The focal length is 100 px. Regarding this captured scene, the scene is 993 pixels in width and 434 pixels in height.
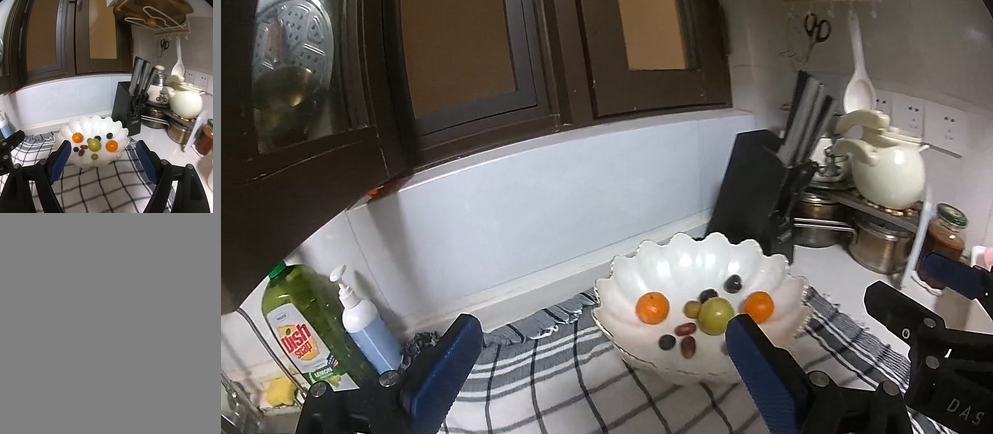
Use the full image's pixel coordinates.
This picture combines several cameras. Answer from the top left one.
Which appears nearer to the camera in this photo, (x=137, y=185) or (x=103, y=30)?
(x=137, y=185)

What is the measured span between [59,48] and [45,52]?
0.288ft

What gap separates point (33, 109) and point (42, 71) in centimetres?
23.2

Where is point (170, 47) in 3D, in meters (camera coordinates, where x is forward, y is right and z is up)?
(0.361, 0.316, 0.295)

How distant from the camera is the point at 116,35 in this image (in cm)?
51.3

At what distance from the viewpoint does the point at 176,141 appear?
35.9 centimetres

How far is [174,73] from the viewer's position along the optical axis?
0.373m

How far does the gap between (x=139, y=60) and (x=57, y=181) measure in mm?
440

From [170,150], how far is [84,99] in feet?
1.513

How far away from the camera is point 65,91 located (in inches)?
17.52

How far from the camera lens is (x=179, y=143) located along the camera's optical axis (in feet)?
1.137

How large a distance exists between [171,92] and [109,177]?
12.82 inches

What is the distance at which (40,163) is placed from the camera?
65mm

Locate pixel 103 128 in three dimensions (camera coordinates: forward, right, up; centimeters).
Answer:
(45.1, -1.4, -9.7)

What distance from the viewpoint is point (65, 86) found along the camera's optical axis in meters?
0.435

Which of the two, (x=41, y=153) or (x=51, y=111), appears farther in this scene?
(x=51, y=111)

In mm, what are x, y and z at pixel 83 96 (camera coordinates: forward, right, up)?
(487, -113, 49)

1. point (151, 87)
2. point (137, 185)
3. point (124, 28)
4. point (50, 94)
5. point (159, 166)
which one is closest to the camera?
point (159, 166)

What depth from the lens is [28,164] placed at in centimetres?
25.3

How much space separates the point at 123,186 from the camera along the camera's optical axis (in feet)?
0.704

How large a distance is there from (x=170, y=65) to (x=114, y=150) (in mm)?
474

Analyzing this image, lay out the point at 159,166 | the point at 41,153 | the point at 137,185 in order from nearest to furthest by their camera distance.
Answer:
the point at 159,166 → the point at 137,185 → the point at 41,153

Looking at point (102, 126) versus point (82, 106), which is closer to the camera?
point (102, 126)
